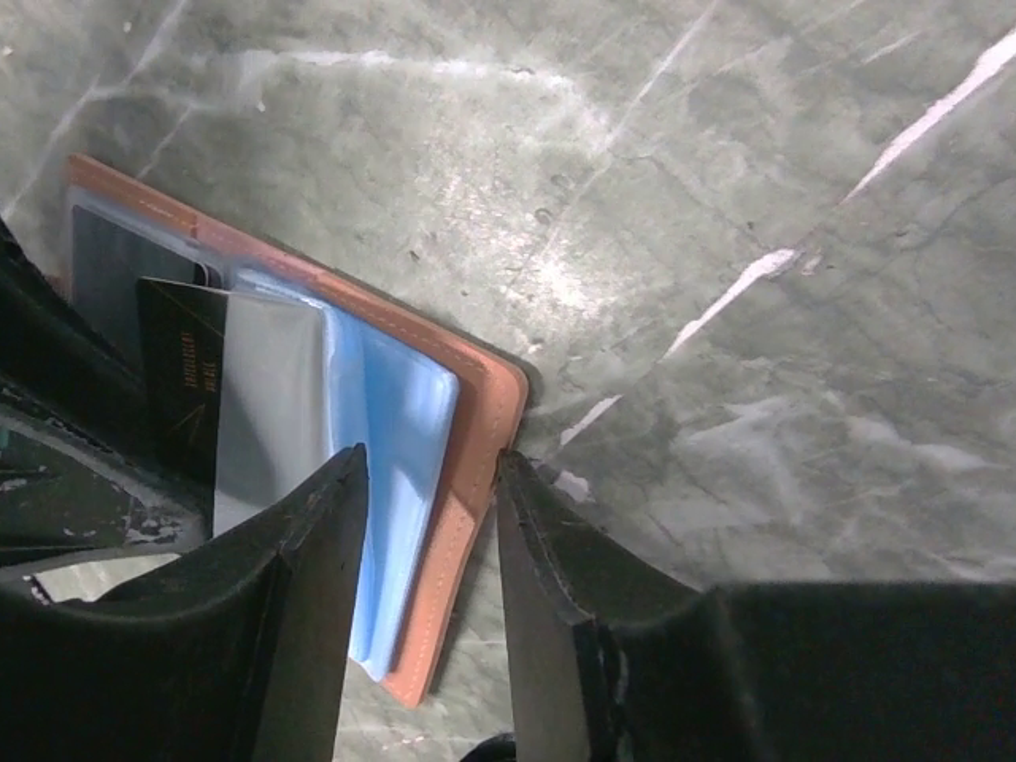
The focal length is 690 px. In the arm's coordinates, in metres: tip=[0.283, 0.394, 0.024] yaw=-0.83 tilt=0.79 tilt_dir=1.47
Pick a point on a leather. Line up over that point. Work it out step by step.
Leather: pixel (491, 381)
Where the gripper would land: (443, 455)
Error right in the picture ≈ 0.009 m
Error up in the picture ≈ 0.017 m
Picture right, in the arm's axes = (cos(yaw), sin(yaw)) = (cos(-0.83), sin(-0.83)) = (0.675, -0.738)
Picture up, in the arm's axes = (-sin(yaw), cos(yaw)) = (0.738, 0.675)
Move = error right × picture right + error up × picture up = 0.009 × (0.675, -0.738) + 0.017 × (0.738, 0.675) = (0.019, 0.005) m
Goal = tip + move = (0.283, 0.394) + (0.019, 0.005) = (0.302, 0.399) m
Distance to move = √(0.019² + 0.005²) = 0.01965 m
Lined up before the move (within 0.02 m)? 0.01965 < 0.02, so yes
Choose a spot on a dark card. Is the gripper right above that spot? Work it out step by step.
Dark card: pixel (183, 310)
Where the gripper would land: (443, 455)
Error right in the picture ≈ -0.073 m
Error up in the picture ≈ 0.026 m
Picture right, in the arm's axes = (cos(yaw), sin(yaw)) = (cos(-0.83), sin(-0.83)) = (0.675, -0.738)
Picture up, in the arm's axes = (-sin(yaw), cos(yaw)) = (0.738, 0.675)
Move = error right × picture right + error up × picture up = -0.073 × (0.675, -0.738) + 0.026 × (0.738, 0.675) = (-0.030, 0.071) m
Goal = tip + move = (0.283, 0.394) + (-0.030, 0.071) = (0.253, 0.465) m
Distance to move = √((-0.030)² + 0.071²) = 0.077 m
Lined up (within 0.02 m)? 0.077 ≥ 0.02, so no
